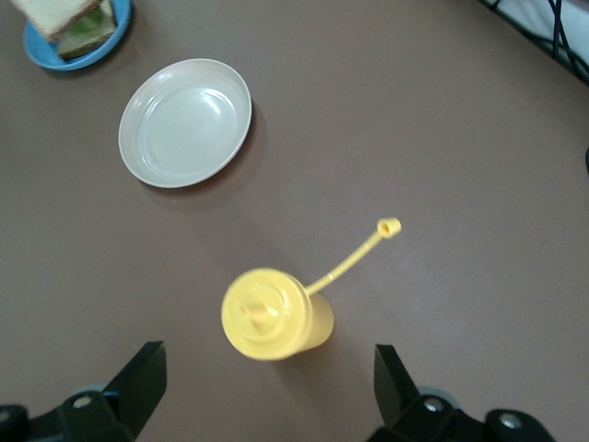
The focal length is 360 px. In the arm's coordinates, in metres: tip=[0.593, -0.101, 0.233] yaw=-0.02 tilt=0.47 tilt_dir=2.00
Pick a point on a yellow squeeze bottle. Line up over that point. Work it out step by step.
Yellow squeeze bottle: at (271, 316)
Going straight down, the gripper lands at: (303, 346)
Error right in the picture ≈ -0.019 m
Error up in the picture ≈ 0.020 m
Picture right, in the arm's axes = (cos(yaw), sin(yaw)) = (cos(-0.02), sin(-0.02)) = (1.000, -0.020)
Picture up, in the arm's axes = (-sin(yaw), cos(yaw)) = (0.020, 1.000)
Move = error right · picture right + error up · picture up = -0.019 · (1.000, -0.020) + 0.020 · (0.020, 1.000) = (-0.019, 0.020) m
Target = tip + move = (0.593, -0.101) + (-0.019, 0.020) = (0.574, -0.081) m
Length of the move = √((-0.019)² + 0.020²) = 0.028 m
Lined up to begin with (within 0.02 m)? 0.028 ≥ 0.02, so no
